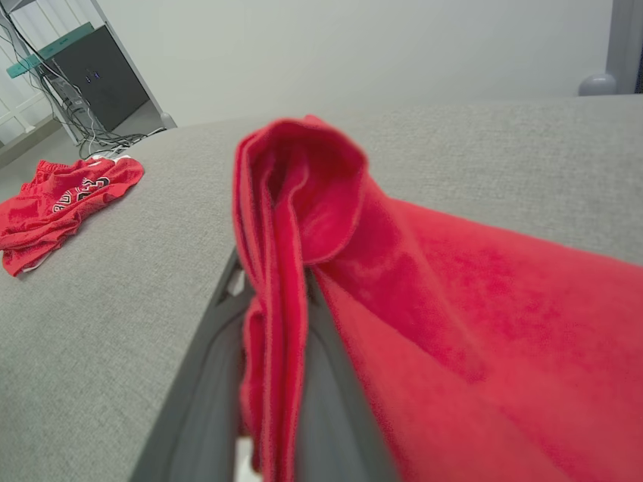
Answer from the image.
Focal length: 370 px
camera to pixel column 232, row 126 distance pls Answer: about 461 mm
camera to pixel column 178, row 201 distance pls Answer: about 327 mm
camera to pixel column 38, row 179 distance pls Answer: about 481 mm
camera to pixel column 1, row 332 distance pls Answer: about 276 mm
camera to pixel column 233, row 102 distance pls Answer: about 844 mm
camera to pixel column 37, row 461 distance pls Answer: about 182 mm
